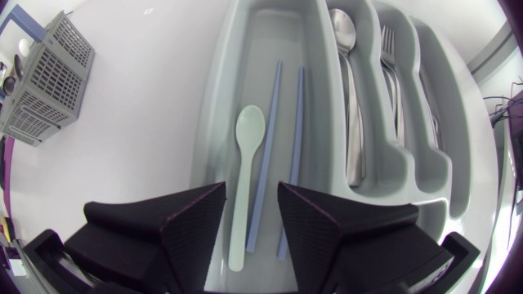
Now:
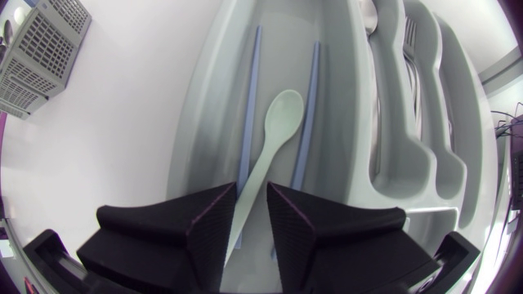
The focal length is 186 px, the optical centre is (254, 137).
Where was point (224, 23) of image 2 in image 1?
[219, 63]
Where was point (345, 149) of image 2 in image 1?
[326, 159]
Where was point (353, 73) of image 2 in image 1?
[329, 95]
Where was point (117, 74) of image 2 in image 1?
[126, 106]
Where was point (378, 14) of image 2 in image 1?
[356, 29]
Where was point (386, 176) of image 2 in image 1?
[372, 179]
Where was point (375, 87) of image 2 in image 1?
[356, 101]
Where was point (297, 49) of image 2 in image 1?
[284, 75]
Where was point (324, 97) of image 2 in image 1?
[310, 116]
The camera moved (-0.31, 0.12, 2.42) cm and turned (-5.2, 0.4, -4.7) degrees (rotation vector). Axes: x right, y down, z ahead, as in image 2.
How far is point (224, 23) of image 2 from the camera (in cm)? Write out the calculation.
Same point in image 1: (219, 63)
Lens distortion: too large to triangulate
Depth by eye ≈ 8.8 cm
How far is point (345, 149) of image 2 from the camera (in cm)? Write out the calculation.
Same point in image 1: (326, 159)
Lens distortion: too large to triangulate
Depth by eye ≈ 8.7 cm
